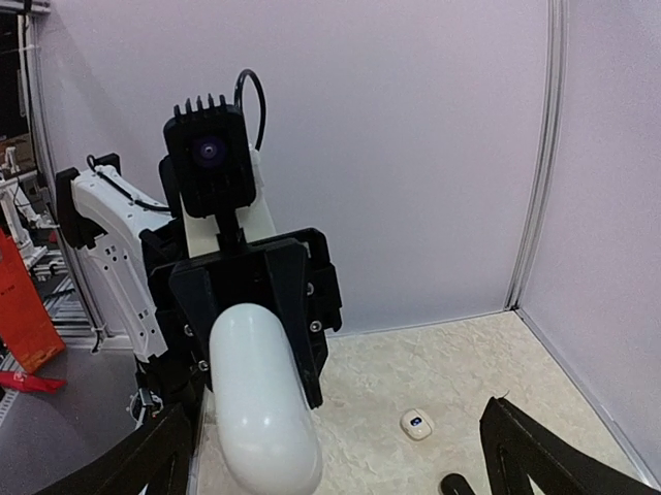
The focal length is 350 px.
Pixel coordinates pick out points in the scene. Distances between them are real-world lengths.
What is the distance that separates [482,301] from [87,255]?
2.780 ft

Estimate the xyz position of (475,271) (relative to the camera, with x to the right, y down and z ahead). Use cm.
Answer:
(33.9, 6.0, 78.6)

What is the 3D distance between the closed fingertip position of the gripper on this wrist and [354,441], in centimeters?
48.5

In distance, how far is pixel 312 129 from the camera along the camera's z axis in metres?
0.59

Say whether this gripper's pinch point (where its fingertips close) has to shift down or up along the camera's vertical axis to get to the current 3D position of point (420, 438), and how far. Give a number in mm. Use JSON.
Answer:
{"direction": "down", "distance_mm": 256}

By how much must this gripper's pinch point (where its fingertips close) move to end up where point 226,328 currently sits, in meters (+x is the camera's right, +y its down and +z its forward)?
(-0.034, -0.027, 0.013)

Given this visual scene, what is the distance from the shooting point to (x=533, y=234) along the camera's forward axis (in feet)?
2.42

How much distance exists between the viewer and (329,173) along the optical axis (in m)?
0.63

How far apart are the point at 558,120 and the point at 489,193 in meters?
0.23

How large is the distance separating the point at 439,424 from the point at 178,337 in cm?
50.3

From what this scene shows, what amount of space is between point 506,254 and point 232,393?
32.37 inches

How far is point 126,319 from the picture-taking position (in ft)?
1.45

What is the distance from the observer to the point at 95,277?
65.3cm

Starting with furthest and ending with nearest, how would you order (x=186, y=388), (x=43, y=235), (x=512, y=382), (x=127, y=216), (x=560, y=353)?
(x=43, y=235)
(x=560, y=353)
(x=512, y=382)
(x=186, y=388)
(x=127, y=216)

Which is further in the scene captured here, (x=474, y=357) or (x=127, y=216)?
(x=474, y=357)

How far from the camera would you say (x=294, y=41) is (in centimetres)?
51.6

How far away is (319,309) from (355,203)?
48.9 centimetres

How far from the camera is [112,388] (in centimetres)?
56.9

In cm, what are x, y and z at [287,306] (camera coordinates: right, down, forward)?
(-1.8, 2.4, 14.0)

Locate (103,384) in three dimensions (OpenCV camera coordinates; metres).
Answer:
(-0.466, 0.282, 0.577)

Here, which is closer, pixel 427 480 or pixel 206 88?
pixel 427 480

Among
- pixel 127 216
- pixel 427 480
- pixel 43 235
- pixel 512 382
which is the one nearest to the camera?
pixel 127 216

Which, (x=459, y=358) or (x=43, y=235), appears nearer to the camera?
(x=459, y=358)

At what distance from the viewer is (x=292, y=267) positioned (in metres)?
0.16

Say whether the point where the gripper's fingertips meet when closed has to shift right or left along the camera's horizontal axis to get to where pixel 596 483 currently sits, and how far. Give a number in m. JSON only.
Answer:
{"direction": "right", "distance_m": 0.051}

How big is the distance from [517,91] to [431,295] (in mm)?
494

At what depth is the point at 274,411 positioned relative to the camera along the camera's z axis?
0.08m
